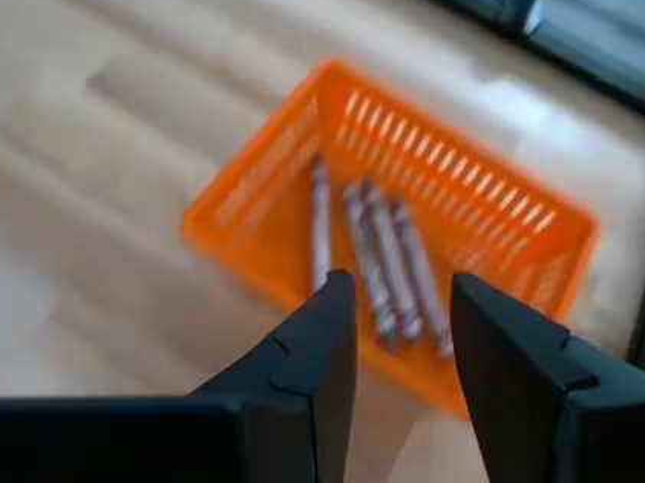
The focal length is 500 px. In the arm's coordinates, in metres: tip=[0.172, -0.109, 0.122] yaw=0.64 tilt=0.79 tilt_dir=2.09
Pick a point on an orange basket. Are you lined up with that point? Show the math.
Orange basket: at (506, 230)
Where the gripper would land if lowered straight down: (351, 366)
Gap right in the image ≈ 0.079 m
Gap up in the image ≈ 0.067 m
Image right, in the arm's axes = (cos(yaw), sin(yaw)) = (cos(0.64), sin(0.64)) = (0.802, 0.597)
Image up, in the arm's axes = (-sin(yaw), cos(yaw)) = (-0.597, 0.802)
Move = gap right × image right + gap up × image up = 0.079 × (0.802, 0.597) + 0.067 × (-0.597, 0.802) = (0.023, 0.101) m
Goal = tip + move = (0.172, -0.109) + (0.023, 0.101) = (0.195, -0.008) m
Distance to move = √(0.023² + 0.101²) = 0.104 m
Lined up (within 0.02 m)? 0.104 ≥ 0.02, so no
